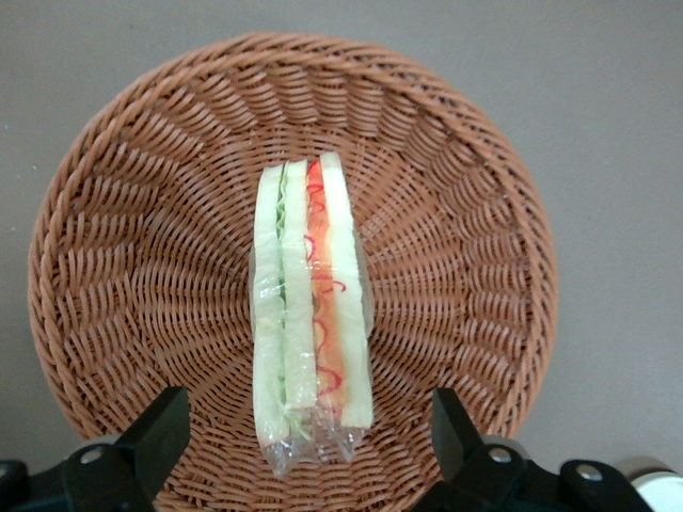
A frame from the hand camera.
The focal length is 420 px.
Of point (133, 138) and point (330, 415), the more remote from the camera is point (133, 138).
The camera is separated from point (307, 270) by 18.3 centimeters.
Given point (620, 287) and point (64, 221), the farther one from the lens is point (620, 287).
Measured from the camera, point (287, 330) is 17.4 centimeters away.
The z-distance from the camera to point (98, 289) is 25.1 centimeters.
